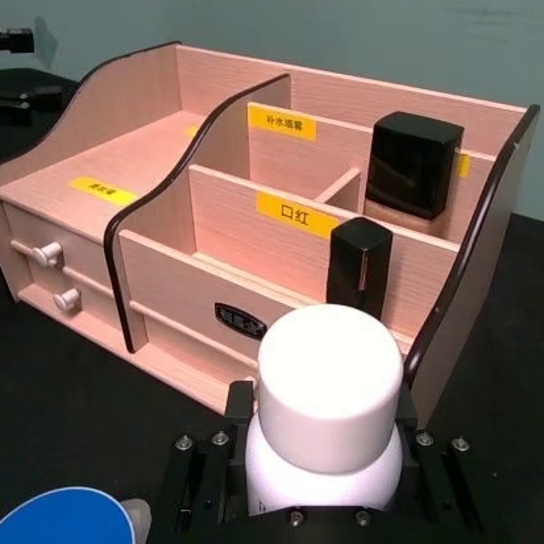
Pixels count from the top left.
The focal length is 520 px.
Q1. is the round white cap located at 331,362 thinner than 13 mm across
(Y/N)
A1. N

